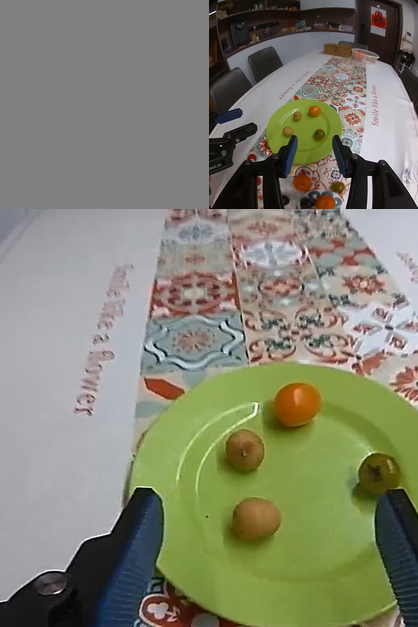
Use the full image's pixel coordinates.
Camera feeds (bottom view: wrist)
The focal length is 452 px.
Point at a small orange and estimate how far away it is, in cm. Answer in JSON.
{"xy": [297, 403], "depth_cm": 32.8}
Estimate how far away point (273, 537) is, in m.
0.27
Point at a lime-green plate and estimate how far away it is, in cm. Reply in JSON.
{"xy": [311, 588], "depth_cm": 23.7}
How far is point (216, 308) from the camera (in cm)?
48.0
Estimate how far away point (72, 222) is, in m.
0.70
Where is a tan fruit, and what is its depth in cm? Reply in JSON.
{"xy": [256, 519], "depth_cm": 25.6}
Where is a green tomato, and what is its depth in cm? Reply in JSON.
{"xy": [379, 473], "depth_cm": 28.0}
